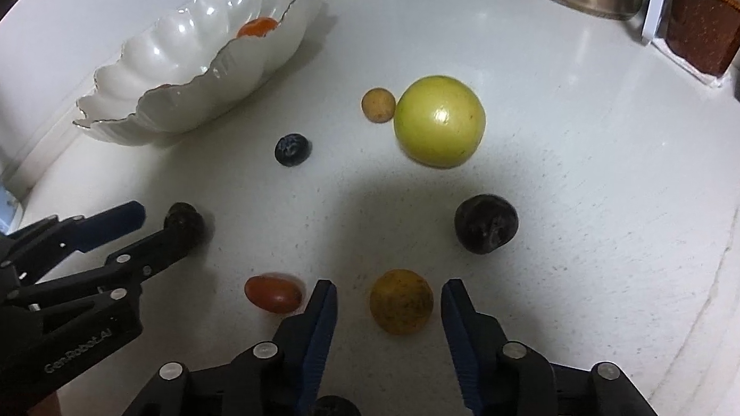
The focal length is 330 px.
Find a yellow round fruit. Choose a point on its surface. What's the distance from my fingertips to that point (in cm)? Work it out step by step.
Where the fingertips would meet: at (391, 290), depth ~ 12.9 cm
Yellow round fruit: at (438, 123), depth ~ 15.1 cm
Ahead = object depth - fingertip depth = 15.1 - 12.9 = 2.2 cm
Right of the fingertips ~ 2.2 cm
Down from the fingertips ~ -7.3 cm
Straight-line distance = sqrt(ahead**2 + right**2 + down**2) = sqrt(2.2**2 + 2.2**2 + (-7.3)**2) = 7.9 cm
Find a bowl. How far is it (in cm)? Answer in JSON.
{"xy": [184, 70], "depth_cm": 31.1}
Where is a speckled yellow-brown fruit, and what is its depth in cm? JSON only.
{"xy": [400, 296], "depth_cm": 12.4}
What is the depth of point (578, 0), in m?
0.278
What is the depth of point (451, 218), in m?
0.163
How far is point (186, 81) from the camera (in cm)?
29.2
